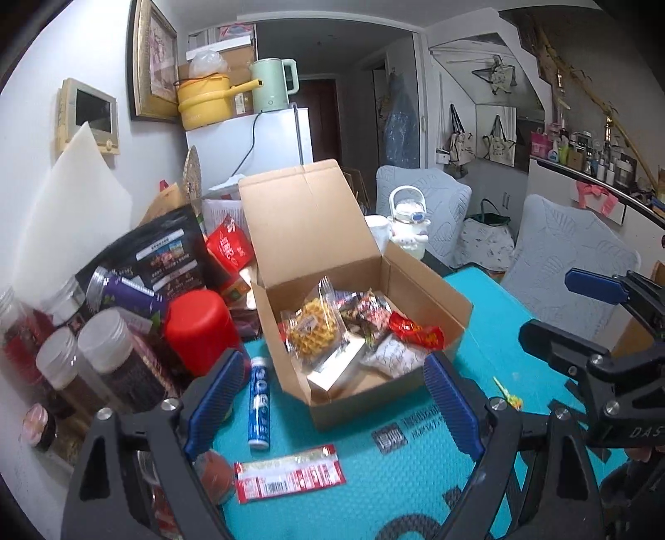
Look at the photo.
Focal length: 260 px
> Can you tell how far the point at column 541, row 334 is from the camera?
About 9.0 cm
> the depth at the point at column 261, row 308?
About 34.9 cm
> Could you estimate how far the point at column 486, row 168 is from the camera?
About 187.6 cm
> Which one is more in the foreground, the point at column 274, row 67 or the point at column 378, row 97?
The point at column 274, row 67
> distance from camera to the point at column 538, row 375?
About 30.6 cm
